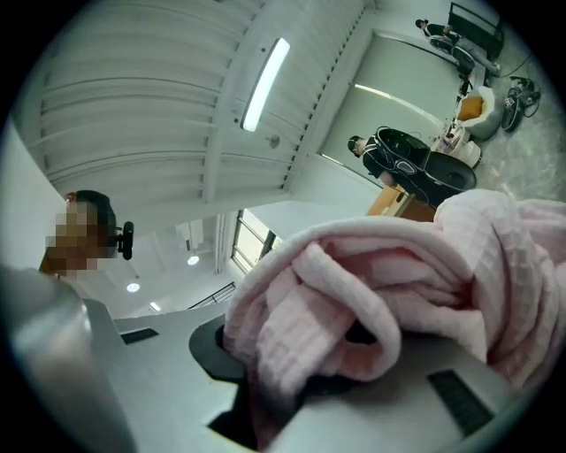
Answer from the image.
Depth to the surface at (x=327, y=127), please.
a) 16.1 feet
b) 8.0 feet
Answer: b) 8.0 feet
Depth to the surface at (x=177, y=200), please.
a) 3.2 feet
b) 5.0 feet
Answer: b) 5.0 feet
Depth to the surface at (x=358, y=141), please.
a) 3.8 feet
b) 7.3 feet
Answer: a) 3.8 feet
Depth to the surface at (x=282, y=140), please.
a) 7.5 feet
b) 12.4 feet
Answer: a) 7.5 feet
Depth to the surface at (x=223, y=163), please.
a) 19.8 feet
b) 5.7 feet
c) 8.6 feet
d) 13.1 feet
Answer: b) 5.7 feet
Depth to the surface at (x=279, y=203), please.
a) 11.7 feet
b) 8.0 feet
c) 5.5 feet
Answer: a) 11.7 feet
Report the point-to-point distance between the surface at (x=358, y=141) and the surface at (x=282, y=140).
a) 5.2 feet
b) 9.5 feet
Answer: a) 5.2 feet
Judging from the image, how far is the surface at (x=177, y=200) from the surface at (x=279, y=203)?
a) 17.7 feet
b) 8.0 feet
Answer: b) 8.0 feet
